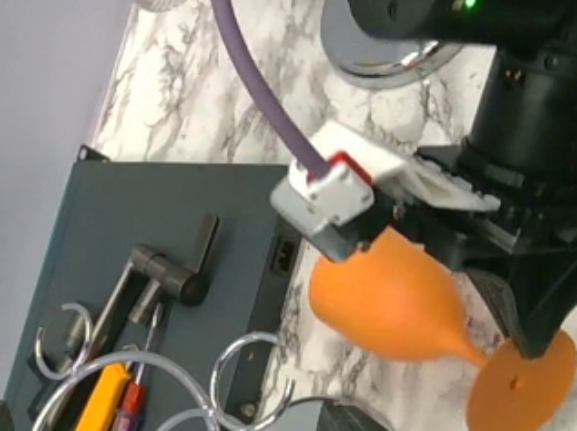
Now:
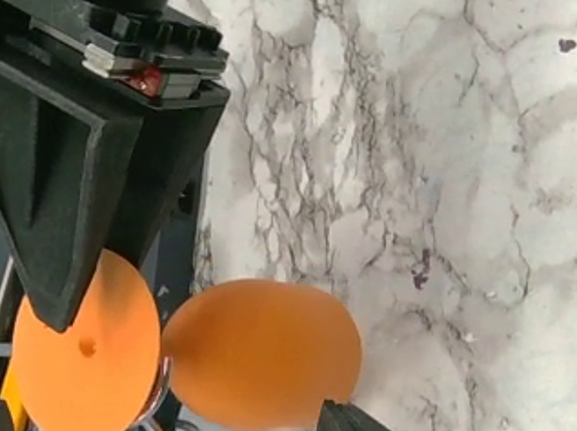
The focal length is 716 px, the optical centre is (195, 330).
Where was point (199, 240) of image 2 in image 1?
[290, 296]
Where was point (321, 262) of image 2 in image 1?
hidden
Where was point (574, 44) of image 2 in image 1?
out of view
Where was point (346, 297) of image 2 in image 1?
[419, 366]
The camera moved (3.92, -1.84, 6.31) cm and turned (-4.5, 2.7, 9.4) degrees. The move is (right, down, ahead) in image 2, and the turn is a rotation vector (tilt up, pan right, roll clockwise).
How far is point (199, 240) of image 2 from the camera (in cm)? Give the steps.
In image 1: (290, 296)
Lens distortion: small
With the camera's turn undone = (290, 296) rotated by (4.5, -2.7, -9.4) degrees = (245, 227)
Shift in x = 245 - 199 = 46 px
Pixels from centre = 245 - 195 = 50 px
Depth = (focal length × move right - pixels from centre × move ahead) / shift = (716 × 3.92 - 50 × 6.31) / 46 = (2806.72 - 315.5) / 46 = 2491.22 / 46 = 54.2 cm
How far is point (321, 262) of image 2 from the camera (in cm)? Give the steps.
In image 1: hidden, so can't triangulate
Depth ≈ 48.0 cm
